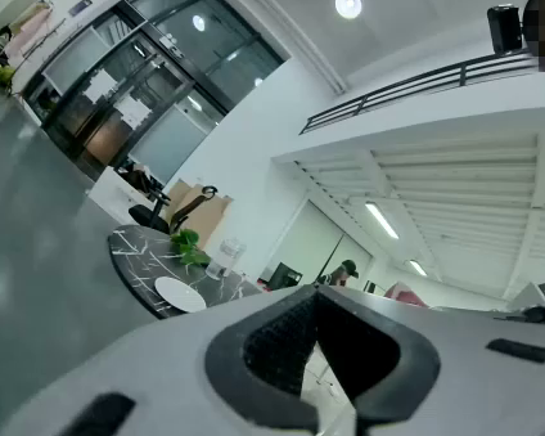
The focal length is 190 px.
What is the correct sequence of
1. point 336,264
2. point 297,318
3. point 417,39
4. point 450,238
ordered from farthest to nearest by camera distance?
1. point 336,264
2. point 450,238
3. point 417,39
4. point 297,318

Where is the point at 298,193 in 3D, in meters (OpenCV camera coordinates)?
(0.565, -0.529, 4.183)

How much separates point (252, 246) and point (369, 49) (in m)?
4.474

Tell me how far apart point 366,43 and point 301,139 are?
2295mm

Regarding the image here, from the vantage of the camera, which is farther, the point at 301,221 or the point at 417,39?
the point at 301,221

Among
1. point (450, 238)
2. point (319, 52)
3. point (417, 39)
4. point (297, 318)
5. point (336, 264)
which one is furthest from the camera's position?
point (336, 264)

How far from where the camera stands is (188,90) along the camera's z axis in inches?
126.44

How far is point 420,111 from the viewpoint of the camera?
4.166ft

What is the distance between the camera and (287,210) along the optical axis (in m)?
4.129

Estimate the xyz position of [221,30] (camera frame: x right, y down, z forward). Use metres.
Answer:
(-1.328, -3.947, 3.115)

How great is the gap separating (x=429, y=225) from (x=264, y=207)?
3.169m

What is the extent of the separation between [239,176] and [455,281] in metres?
5.843

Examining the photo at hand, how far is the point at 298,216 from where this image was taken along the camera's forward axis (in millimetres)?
4426

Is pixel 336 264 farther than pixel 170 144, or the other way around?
pixel 336 264

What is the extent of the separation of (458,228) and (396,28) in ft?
11.606

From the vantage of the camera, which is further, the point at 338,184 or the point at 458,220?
the point at 338,184

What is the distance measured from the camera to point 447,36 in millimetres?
1360

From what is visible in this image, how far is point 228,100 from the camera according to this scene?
11.554 ft

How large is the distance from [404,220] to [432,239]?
0.900 meters

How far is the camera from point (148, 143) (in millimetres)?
3147

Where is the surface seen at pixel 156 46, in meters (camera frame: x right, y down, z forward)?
(-2.389, -3.050, 2.687)

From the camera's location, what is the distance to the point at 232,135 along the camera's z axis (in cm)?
345.8

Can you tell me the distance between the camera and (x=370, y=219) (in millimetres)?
4087
